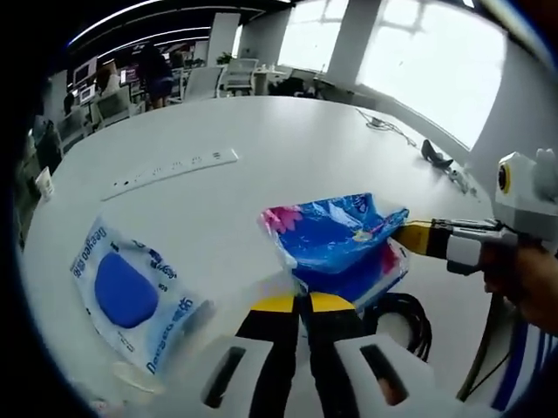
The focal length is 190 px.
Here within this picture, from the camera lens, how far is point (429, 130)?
58.27 inches

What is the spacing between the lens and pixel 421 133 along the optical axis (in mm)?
1577

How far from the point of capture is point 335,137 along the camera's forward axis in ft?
1.72

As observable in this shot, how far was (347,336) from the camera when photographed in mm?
66

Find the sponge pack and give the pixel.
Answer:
[129,292]

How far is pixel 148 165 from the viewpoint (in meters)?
0.28

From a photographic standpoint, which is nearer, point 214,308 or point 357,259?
point 357,259

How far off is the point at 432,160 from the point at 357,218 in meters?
0.81

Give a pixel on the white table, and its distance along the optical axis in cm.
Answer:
(261, 148), 38.1 cm

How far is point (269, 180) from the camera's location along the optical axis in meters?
0.31

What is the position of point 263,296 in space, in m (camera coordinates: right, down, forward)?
(-0.034, 0.086, 0.177)

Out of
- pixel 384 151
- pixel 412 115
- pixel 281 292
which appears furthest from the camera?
pixel 412 115

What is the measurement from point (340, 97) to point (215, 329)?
95.07 inches

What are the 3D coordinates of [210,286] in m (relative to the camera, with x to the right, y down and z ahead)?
(-0.091, 0.077, 0.169)

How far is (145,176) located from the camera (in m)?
0.26

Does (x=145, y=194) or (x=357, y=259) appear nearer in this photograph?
(x=357, y=259)

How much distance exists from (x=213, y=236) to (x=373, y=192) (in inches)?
12.02

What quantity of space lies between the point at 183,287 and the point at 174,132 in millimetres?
434

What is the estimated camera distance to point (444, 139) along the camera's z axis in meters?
1.38
